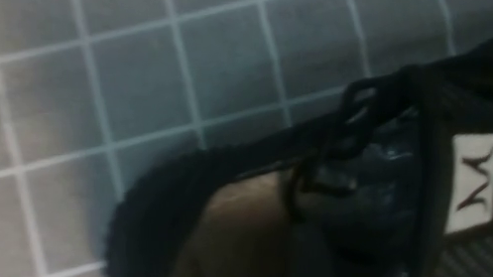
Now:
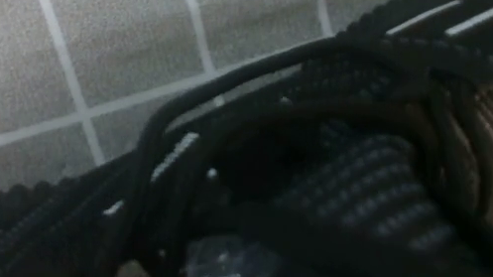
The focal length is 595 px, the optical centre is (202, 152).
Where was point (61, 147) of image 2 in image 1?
[274, 121]
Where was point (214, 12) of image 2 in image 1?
[380, 40]
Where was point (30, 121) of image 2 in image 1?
[257, 103]
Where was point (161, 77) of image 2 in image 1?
[341, 81]
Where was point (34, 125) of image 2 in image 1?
[259, 106]
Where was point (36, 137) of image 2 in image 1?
[259, 114]
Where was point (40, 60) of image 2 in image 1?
[266, 65]
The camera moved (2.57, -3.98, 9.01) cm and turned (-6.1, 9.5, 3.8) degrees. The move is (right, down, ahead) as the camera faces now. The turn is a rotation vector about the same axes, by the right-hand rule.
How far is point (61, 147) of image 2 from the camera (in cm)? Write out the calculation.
In image 1: (274, 121)
Lens distortion: small
With the camera's turn undone = (274, 121) rotated by (6.1, -9.5, -3.8) degrees = (171, 56)
Shift in x = 171 − 61 = 110 px
Pixels from centre = 171 − 202 = -31 px
Depth = (focal length × move right − pixels from centre × move ahead) ÷ shift = (595 × 2.57 − (-31) × 9.01) ÷ 110 = (1529.15 − (-279.31)) ÷ 110 = 1808.46 ÷ 110 = 16.4 cm
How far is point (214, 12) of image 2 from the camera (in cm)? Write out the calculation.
In image 1: (380, 40)
Lens distortion: small
With the camera's turn undone = (380, 40) rotated by (6.1, -9.5, -3.8) degrees = (270, -31)
Shift in x = 270 − 214 = 56 px
Pixels from centre = 270 − 202 = 68 px
Depth = (focal length × move right − pixels from centre × move ahead) ÷ shift = (595 × 2.57 − 68 × 9.01) ÷ 56 = (1529.15 − 612.68) ÷ 56 = 916.47 ÷ 56 = 16.4 cm
